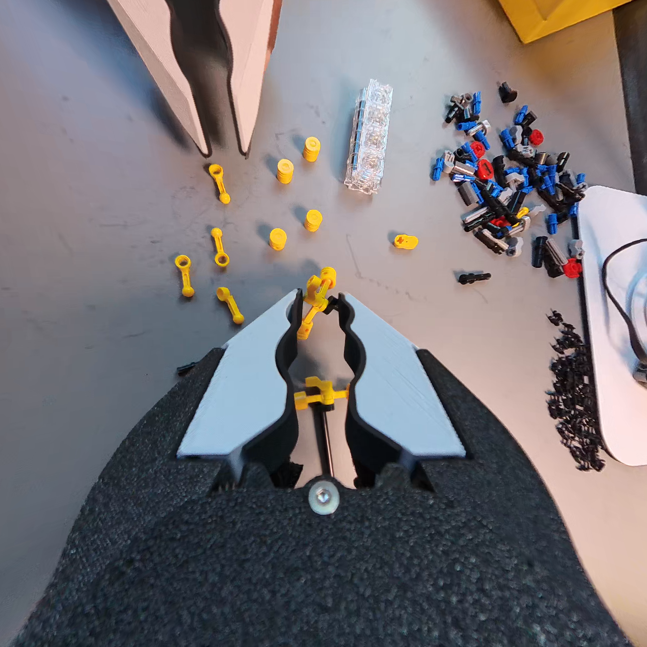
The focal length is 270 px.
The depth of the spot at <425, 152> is 20 cm.
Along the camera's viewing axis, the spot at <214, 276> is 16 cm out.
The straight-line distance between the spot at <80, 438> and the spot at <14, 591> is 7 cm.
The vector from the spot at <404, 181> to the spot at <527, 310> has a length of 13 cm.
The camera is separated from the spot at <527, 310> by 20 cm.
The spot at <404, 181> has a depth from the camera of 19 cm.
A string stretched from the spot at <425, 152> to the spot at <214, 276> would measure 18 cm.
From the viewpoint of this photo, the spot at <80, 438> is 13 cm away.
